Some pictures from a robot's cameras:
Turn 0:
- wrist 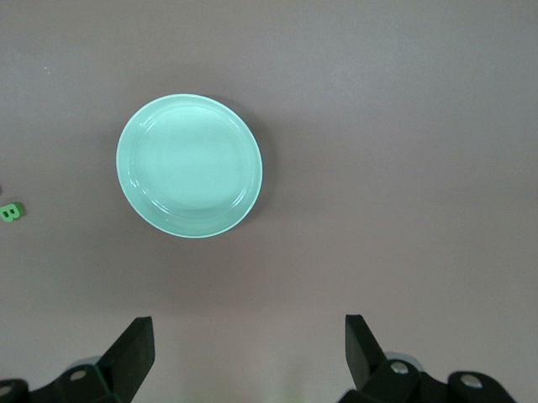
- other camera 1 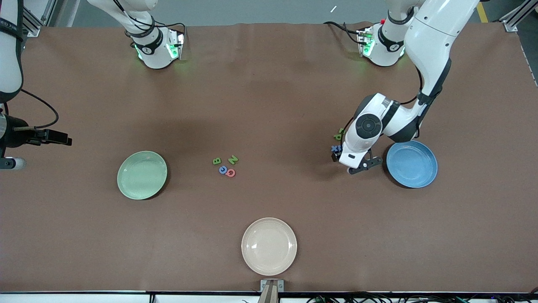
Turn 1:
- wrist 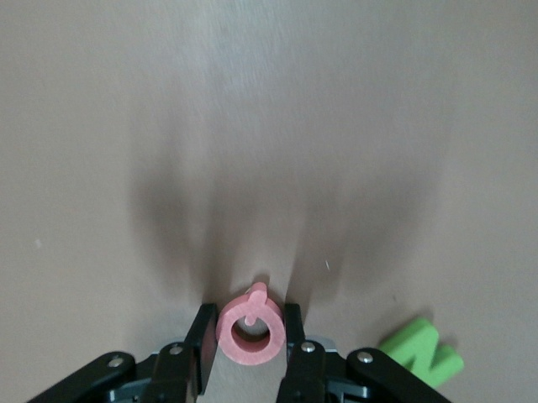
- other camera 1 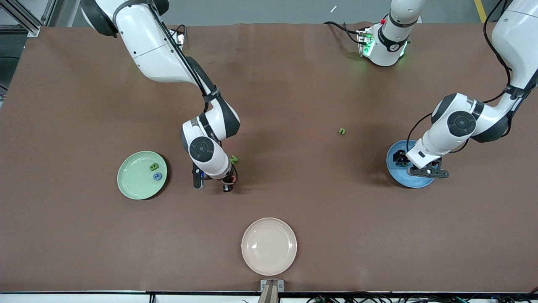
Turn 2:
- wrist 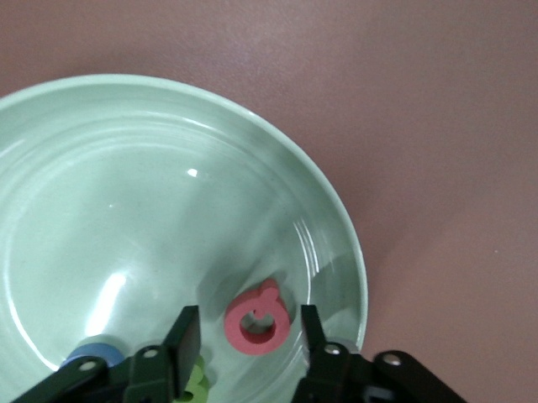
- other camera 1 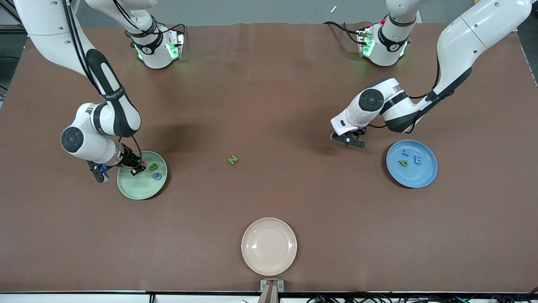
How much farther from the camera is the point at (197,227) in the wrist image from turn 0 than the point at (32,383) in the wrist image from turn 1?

31.1 centimetres

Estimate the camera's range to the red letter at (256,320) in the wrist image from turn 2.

16.5 centimetres

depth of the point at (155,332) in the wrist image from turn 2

16.4 centimetres

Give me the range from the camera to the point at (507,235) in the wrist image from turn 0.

48.0 centimetres

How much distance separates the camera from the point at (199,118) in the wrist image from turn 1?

14.1 centimetres

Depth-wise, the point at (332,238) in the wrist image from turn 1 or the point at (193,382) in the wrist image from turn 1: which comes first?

the point at (193,382) in the wrist image from turn 1

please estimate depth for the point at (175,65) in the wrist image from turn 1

13.7 centimetres

